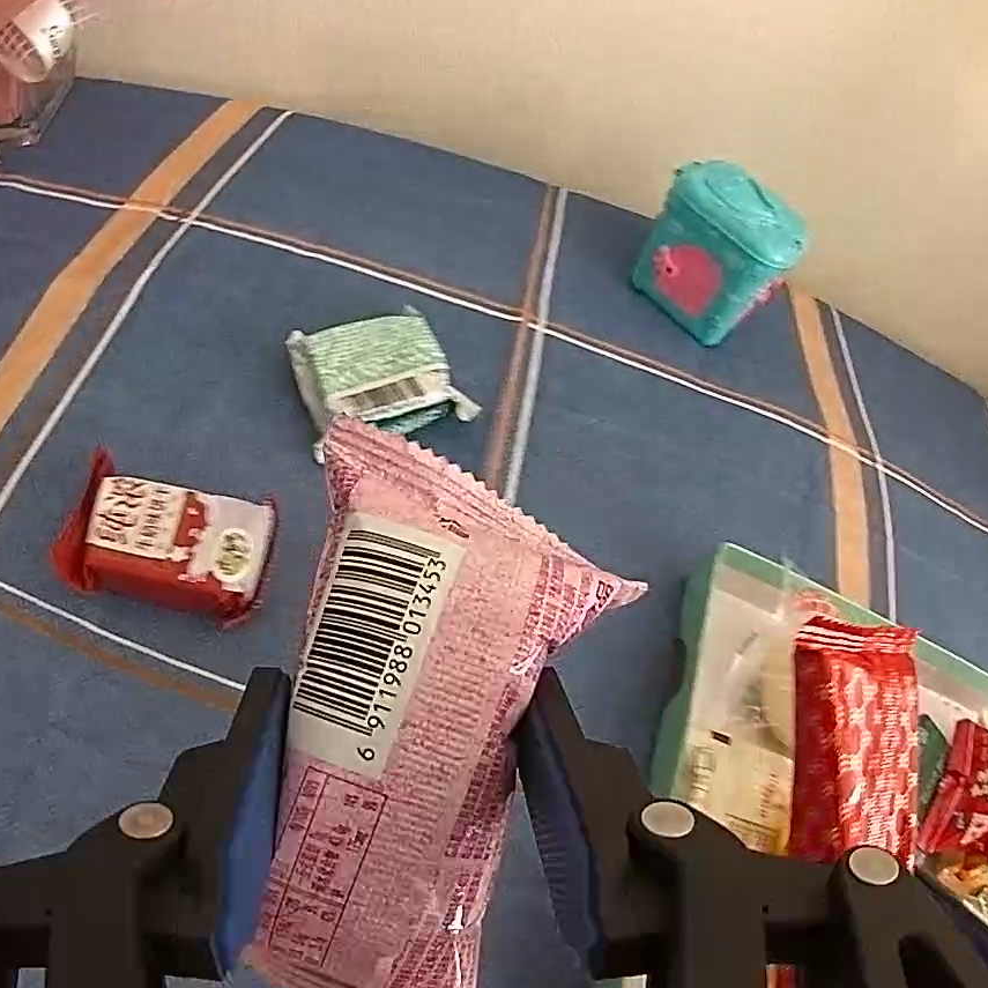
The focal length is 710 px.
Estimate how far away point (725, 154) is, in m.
0.431
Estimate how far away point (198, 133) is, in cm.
40.9
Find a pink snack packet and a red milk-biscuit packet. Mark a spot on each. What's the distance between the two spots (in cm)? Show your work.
Pink snack packet: at (442, 601), depth ~ 10.9 cm
Red milk-biscuit packet: at (140, 539), depth ~ 24.1 cm
Difference across the image ~ 9.8 cm
Depth difference = 24.1 - 10.9 = 13.2 cm
Distance = sqrt(difference across the image**2 + depth difference**2) = sqrt(9.8**2 + 13.2**2) = 16.4 cm
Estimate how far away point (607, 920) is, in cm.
6.6
